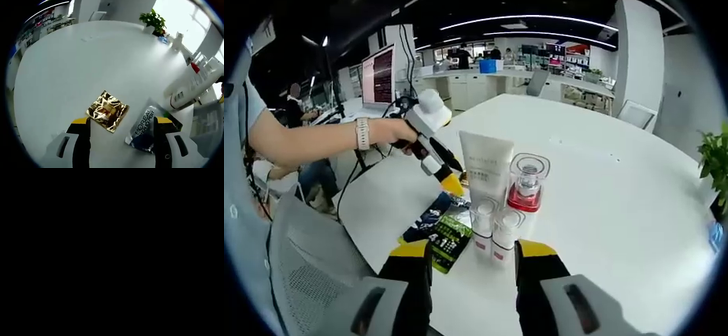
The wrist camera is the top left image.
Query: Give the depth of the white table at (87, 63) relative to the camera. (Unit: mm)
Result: 187 mm
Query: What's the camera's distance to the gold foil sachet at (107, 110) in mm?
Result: 134 mm
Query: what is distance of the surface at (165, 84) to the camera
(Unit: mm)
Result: 218 mm
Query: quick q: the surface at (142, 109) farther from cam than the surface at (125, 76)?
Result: no
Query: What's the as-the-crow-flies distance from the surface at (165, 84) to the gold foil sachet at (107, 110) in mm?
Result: 202 mm
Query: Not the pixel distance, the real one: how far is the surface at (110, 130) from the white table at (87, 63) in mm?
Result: 174 mm
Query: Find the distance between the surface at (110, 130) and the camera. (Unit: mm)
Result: 115 mm
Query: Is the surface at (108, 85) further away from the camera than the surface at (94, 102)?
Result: yes
